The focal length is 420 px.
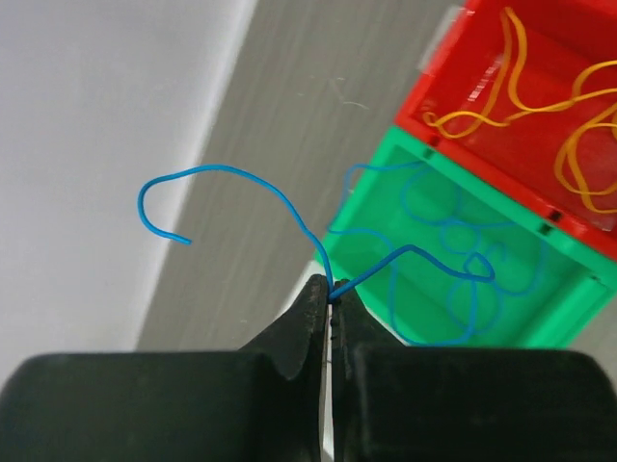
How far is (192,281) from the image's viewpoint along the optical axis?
1.770 ft

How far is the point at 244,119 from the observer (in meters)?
0.478

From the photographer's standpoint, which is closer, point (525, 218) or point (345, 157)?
point (525, 218)

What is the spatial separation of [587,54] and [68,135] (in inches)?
17.69

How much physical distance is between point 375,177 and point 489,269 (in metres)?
0.121

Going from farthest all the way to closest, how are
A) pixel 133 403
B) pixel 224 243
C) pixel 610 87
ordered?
pixel 224 243 → pixel 610 87 → pixel 133 403

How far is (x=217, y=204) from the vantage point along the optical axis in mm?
508

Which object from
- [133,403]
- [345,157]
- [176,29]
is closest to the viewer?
[133,403]

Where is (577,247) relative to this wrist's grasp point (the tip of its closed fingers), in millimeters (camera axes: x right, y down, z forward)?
(149, -9, 82)

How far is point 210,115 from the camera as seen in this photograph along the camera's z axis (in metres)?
0.507

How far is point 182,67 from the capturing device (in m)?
0.465

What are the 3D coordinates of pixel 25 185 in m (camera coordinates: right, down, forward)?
(-0.270, -0.044, 0.413)

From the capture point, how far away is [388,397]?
0.105ft

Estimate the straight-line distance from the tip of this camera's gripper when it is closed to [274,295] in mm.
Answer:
320

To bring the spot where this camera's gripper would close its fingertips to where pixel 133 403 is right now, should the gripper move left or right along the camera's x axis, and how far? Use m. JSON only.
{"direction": "left", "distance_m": 0.020}

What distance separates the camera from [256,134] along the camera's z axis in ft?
1.536

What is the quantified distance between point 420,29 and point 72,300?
489 mm

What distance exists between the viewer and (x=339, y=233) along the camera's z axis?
1.045ft

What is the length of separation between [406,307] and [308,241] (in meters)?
0.149

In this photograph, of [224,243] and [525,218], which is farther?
[224,243]

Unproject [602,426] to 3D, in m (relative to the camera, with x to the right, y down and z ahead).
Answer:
(0.022, 0.015, 0.029)

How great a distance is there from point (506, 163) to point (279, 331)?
0.284 m

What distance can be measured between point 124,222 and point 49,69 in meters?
0.189

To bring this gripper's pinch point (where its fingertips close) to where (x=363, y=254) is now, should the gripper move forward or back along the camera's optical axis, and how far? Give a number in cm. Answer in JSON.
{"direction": "forward", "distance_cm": 20.6}

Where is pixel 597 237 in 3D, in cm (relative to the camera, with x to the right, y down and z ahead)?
(16.7, 0.4, 22.9)

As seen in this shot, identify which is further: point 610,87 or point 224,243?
point 224,243

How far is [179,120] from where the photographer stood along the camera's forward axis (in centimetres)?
49.6
